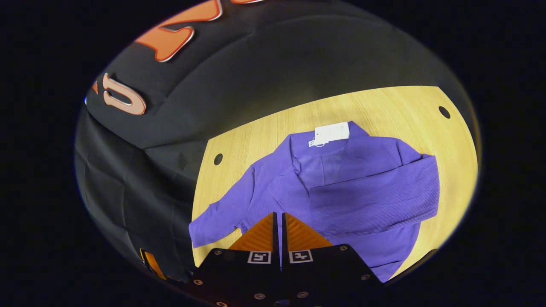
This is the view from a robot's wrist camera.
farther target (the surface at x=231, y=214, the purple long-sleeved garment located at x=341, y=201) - The surface at x=231, y=214.
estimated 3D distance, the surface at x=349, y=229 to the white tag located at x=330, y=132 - 250mm.
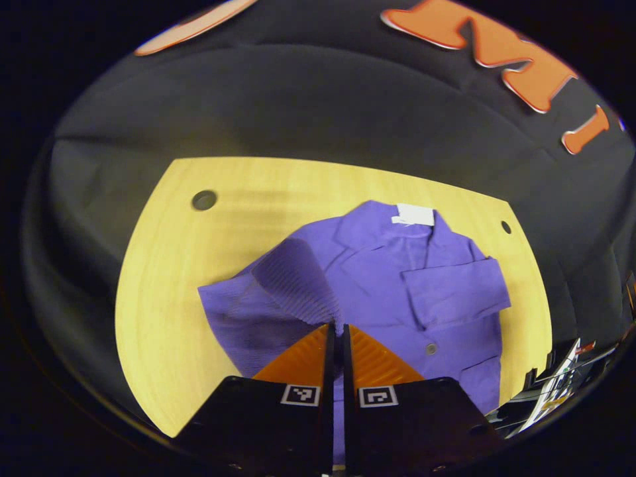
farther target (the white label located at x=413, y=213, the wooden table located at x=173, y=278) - The white label.
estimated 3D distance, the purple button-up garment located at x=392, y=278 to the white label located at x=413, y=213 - 192mm.
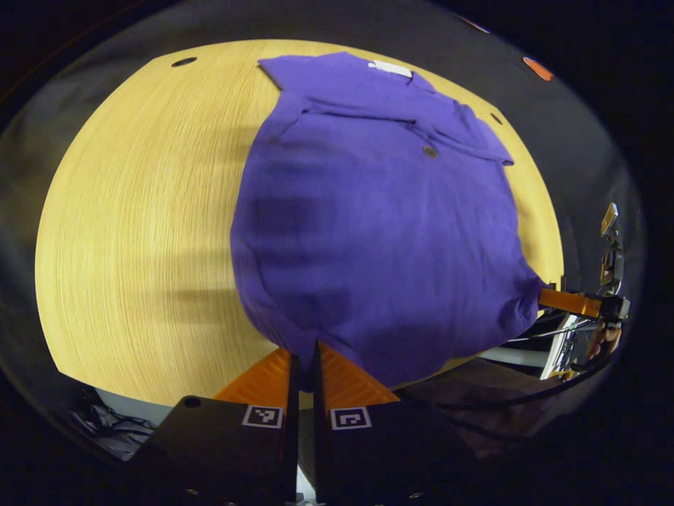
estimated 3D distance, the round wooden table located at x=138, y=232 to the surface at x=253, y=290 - 149mm.
